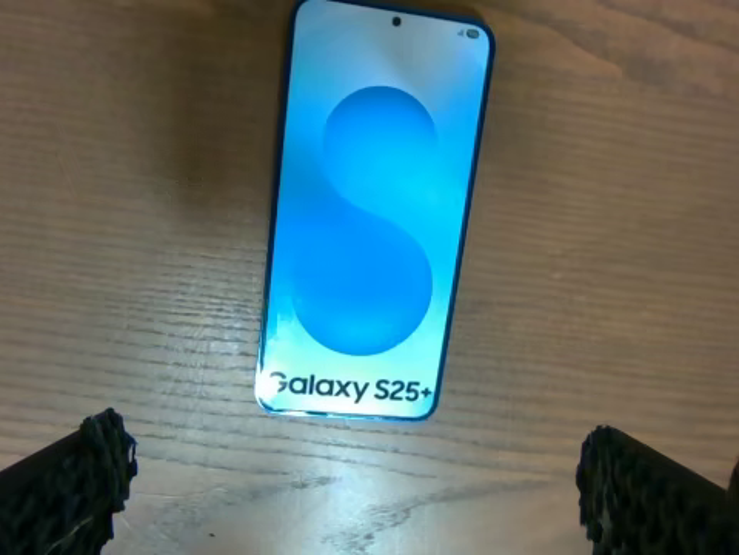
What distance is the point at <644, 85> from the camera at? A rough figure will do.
21 centimeters or so.
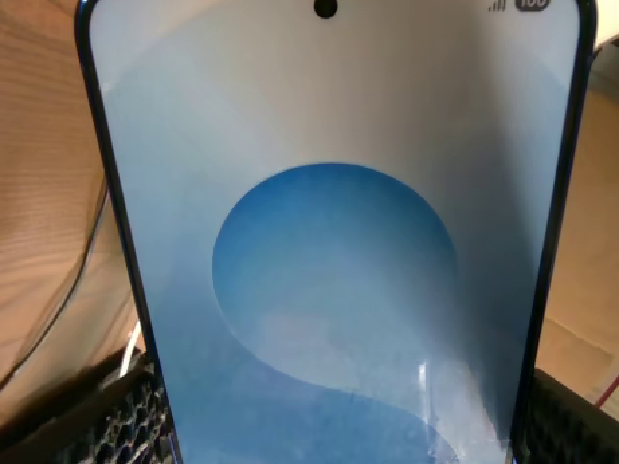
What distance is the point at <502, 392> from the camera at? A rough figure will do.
8 centimeters or so.
